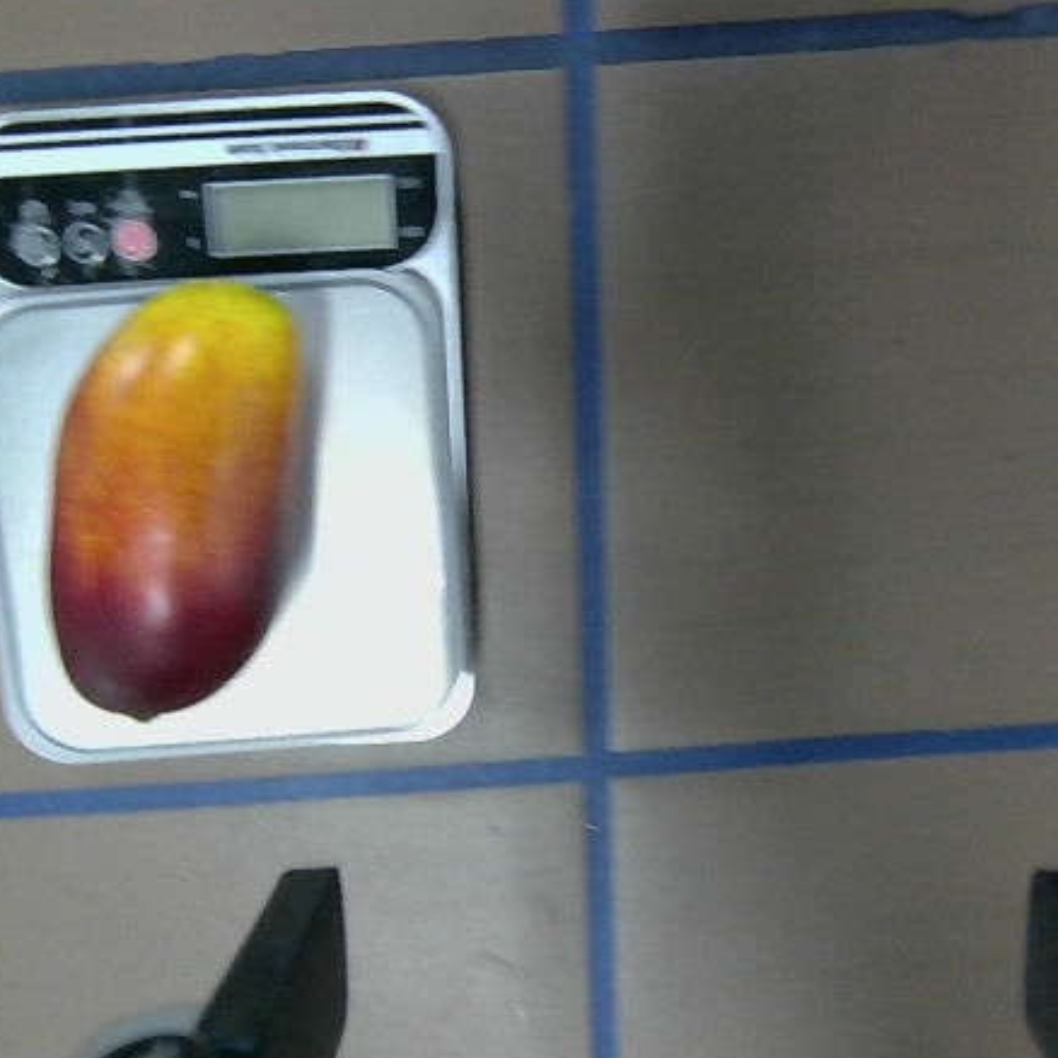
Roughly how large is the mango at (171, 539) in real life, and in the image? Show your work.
Actual size ≈ 12.1 cm
Opposite edges: (163, 710), (185, 285)
Apparent size = √((185 - 163)² + (710 - 285)²) = 426 px
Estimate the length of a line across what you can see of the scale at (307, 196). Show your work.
Actual size ≈ 20.2 cm
Opposite edges: (193, 103), (231, 749)
Apparent size = √((231 - 193)² + (749 - 103)²) = 647 px
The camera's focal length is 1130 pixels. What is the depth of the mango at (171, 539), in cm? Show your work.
Depth = focal length × actual size / apparent size = 1130 × 12.1 / 426 = 32.1 cm
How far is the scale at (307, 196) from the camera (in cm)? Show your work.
Depth = focal length × actual size / apparent size = 1130 × 20.2 / 647 = 35.3 cm
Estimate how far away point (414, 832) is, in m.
0.39
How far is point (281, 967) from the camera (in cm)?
11.3
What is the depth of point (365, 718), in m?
0.37
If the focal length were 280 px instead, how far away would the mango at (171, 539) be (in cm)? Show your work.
Depth = focal length × actual size / apparent size = 280 × 12.1 / 426 = 8.0 cm
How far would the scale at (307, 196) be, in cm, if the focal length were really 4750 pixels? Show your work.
Depth = focal length × actual size / apparent size = 4750 × 20.2 / 647 = 148.3 cm
